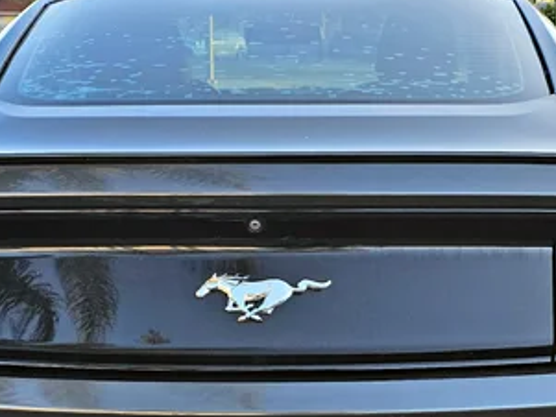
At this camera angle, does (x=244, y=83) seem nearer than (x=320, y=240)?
No

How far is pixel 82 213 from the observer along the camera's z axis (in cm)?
184

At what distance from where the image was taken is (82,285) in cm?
187

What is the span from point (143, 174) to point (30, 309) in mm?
310

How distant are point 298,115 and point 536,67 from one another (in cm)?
79

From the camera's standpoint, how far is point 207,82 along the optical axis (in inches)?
101

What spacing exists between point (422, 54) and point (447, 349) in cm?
114

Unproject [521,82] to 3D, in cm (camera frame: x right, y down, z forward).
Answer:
(57, -29, 256)

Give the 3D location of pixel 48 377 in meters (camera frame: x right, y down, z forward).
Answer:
(-0.40, 0.29, 1.85)

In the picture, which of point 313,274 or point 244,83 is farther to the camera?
point 244,83

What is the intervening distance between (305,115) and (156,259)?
48 cm

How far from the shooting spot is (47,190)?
184 cm

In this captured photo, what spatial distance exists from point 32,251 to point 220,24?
46.4 inches

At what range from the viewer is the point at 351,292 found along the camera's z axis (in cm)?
184

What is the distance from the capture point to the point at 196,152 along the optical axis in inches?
75.4

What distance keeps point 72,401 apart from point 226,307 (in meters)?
0.31

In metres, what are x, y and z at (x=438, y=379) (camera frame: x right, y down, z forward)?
(0.27, 0.29, 1.82)

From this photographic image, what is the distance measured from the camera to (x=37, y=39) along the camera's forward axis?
2.89 metres

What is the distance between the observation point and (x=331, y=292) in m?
1.84

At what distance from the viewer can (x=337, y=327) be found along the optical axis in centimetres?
183
